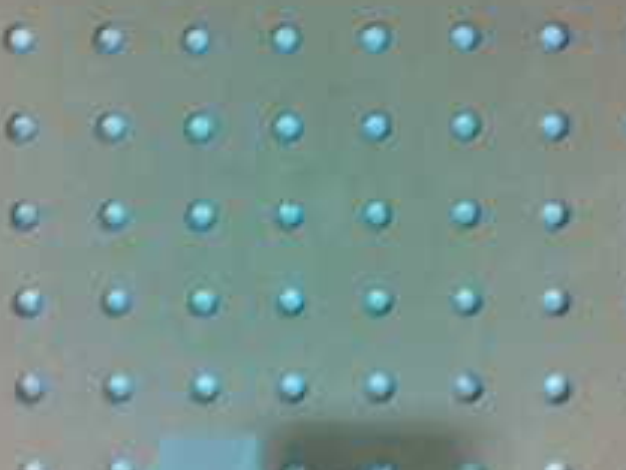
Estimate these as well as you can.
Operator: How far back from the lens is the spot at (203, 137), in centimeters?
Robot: About 25.2 cm.
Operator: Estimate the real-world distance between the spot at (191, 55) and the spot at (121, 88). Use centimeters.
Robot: About 2.1 cm.
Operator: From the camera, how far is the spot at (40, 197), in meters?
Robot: About 0.254 m.
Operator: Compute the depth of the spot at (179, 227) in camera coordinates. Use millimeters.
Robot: About 254 mm.
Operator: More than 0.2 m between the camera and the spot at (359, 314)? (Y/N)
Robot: Y.
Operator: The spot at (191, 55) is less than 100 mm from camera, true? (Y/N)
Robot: N.
